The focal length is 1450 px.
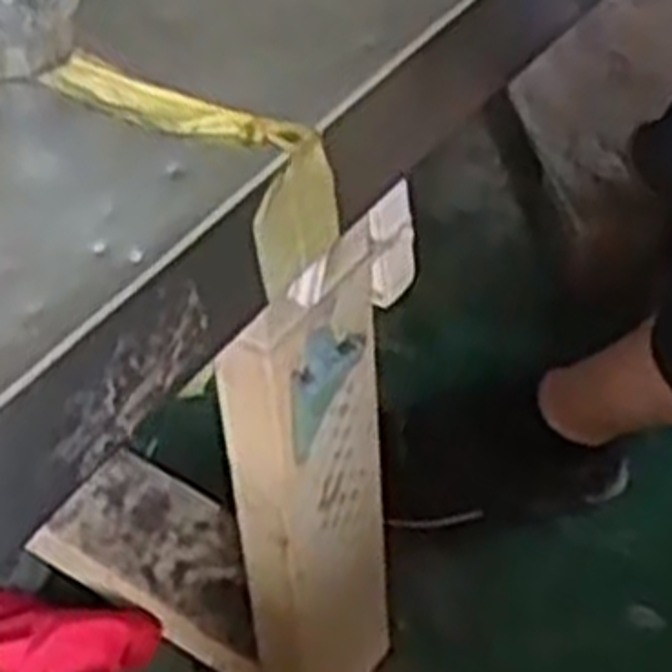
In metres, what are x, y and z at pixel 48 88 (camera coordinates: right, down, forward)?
(-0.109, -0.094, 0.541)

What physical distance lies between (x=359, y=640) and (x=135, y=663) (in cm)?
17.9

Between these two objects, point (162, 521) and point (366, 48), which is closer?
point (366, 48)

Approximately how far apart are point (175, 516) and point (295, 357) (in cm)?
38.8

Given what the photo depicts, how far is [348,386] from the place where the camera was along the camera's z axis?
87.6cm

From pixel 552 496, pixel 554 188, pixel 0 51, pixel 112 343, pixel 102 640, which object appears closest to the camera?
pixel 112 343

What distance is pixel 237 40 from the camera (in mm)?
566

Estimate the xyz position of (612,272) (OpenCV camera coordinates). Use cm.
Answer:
(25.8, -6.0, 136.1)

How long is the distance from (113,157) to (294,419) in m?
0.354

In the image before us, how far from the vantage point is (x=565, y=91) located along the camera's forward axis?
4.760 feet

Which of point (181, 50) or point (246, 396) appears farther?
point (246, 396)

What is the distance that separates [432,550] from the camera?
1.191 meters

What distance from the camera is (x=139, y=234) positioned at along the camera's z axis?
0.475 meters

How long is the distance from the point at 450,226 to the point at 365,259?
65.9 cm

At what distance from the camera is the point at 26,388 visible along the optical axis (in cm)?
43.6

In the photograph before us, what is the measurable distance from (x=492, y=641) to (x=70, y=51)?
736mm

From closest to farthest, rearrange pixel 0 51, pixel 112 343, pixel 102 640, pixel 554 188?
pixel 112 343
pixel 0 51
pixel 102 640
pixel 554 188

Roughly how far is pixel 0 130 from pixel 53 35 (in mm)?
45

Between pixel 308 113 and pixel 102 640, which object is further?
pixel 102 640

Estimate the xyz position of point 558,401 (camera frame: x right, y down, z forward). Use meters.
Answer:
(0.171, 0.050, 1.137)

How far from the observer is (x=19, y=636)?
1126 mm

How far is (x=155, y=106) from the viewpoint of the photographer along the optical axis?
521 mm

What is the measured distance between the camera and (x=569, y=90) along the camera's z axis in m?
1.451
